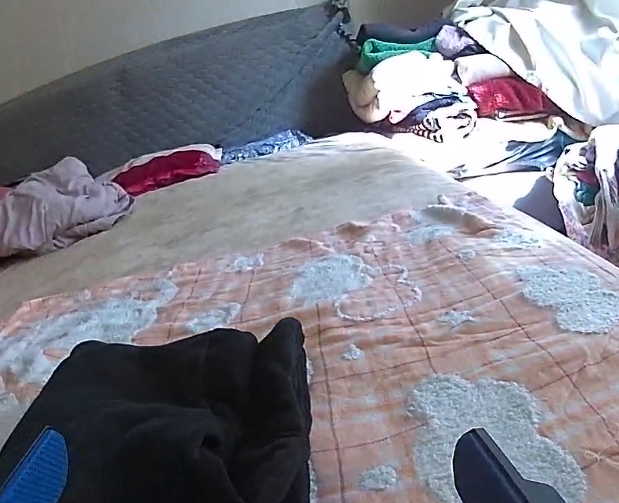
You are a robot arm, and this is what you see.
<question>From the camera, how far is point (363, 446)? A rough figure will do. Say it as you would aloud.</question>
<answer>twenty-seven centimetres</answer>
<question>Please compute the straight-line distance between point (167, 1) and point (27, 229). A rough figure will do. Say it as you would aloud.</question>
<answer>one hundred fifty-three centimetres</answer>
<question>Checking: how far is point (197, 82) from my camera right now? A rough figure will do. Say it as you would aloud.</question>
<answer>two hundred one centimetres</answer>
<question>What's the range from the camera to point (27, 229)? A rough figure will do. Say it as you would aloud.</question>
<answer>one hundred twelve centimetres</answer>
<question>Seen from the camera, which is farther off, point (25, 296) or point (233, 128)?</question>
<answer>point (233, 128)</answer>
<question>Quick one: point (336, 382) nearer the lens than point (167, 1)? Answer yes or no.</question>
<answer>yes</answer>
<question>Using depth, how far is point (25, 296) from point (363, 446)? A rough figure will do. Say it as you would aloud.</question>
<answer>seventy-eight centimetres</answer>
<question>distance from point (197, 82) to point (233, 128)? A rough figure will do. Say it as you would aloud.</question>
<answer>twenty-seven centimetres</answer>
